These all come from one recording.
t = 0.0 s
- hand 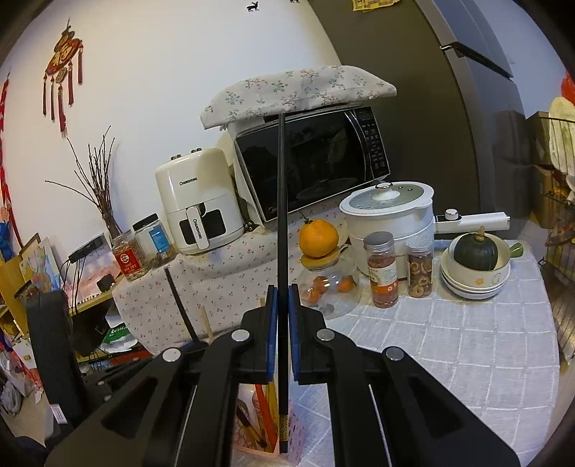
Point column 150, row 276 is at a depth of 58 centimetres.
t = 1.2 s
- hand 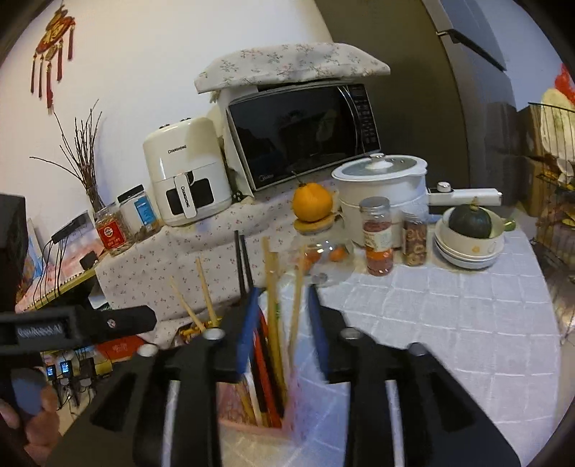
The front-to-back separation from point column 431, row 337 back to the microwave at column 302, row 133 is 30 centimetres.
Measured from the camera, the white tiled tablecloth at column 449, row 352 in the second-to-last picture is 24 centimetres away.
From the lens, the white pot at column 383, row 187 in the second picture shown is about 39 centimetres away.
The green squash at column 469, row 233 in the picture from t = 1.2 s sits 29 centimetres from the camera.
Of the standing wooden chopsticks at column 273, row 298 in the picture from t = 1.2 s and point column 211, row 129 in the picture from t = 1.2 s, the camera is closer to the standing wooden chopsticks at column 273, row 298 in the picture from t = 1.2 s.
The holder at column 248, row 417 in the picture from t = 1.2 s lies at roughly 18 centimetres from the camera.
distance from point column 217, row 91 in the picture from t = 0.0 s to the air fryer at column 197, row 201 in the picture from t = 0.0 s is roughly 52 centimetres
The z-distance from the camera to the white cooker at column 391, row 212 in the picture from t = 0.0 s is 38 centimetres.
